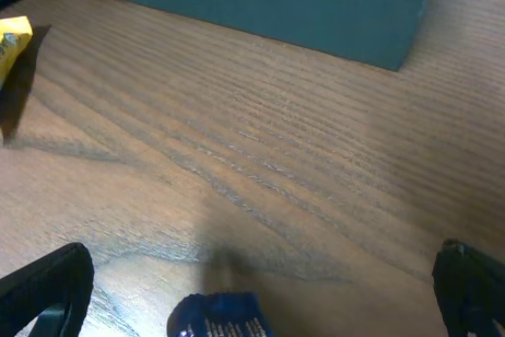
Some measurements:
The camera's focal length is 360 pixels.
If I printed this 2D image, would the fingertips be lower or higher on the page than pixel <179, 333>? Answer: higher
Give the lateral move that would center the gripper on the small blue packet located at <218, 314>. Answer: left: 1.4 cm
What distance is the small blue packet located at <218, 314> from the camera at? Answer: 11.8 cm
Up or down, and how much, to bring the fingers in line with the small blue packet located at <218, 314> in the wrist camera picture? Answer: down: 3.1 cm
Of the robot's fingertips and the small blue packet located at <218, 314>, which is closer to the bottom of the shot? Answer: the small blue packet located at <218, 314>
